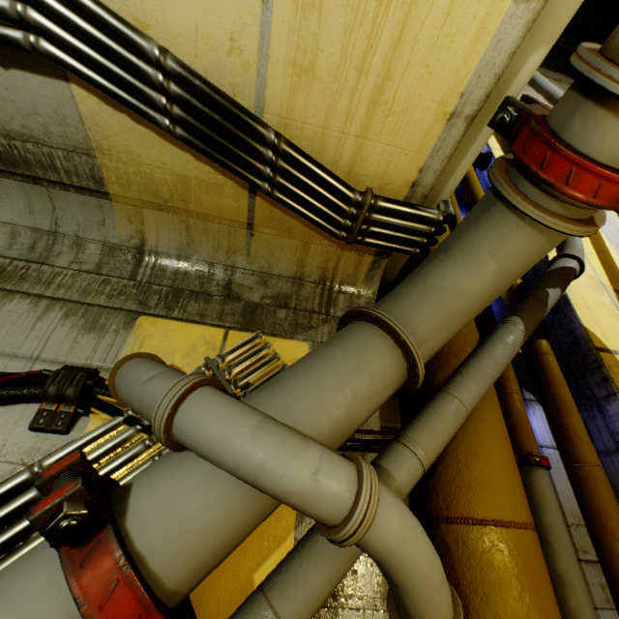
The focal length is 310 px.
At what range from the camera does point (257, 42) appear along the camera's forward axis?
59.8 inches

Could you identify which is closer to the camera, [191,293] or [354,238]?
[354,238]

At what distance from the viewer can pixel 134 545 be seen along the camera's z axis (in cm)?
105

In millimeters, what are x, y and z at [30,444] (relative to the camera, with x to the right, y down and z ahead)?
(-1575, 762, 1747)

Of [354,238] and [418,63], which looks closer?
[418,63]

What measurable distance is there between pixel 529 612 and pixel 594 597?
1.39m

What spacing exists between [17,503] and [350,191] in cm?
250

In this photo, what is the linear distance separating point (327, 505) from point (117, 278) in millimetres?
2283

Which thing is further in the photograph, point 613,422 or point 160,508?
point 613,422

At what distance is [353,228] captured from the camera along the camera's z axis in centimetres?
227

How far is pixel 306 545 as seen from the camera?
147 centimetres

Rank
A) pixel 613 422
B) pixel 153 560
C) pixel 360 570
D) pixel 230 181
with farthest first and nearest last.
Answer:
pixel 613 422
pixel 230 181
pixel 360 570
pixel 153 560

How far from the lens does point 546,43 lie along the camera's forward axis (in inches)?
60.1

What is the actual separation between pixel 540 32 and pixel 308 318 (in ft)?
7.01

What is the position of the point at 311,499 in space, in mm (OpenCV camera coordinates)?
(9, 684, 1113)

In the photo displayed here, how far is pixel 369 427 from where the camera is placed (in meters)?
2.22

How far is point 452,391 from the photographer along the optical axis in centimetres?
208

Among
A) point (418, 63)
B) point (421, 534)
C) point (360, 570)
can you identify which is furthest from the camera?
point (360, 570)

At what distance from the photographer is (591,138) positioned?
1.31 metres

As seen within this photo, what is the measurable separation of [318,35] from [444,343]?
1.81 m

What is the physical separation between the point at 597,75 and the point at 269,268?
214cm

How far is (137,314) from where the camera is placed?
2318mm

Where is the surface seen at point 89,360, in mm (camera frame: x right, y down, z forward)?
(-1469, 339, 2066)
